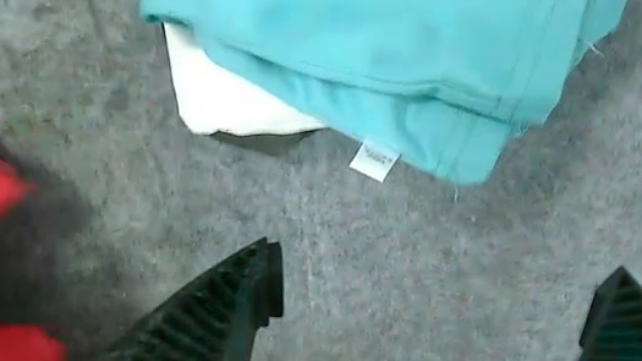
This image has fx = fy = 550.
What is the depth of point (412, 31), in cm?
20.7
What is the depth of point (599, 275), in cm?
28.6
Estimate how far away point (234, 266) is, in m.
0.12
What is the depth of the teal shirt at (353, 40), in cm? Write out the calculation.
Real span ≈ 17.5 cm
Edges: (166, 40), (598, 40)
Apparent span = 598 − 166 = 432 px
Distance = focal length × real span ÷ apparent span = 550 × 17.5 ÷ 432 = 22.3 cm
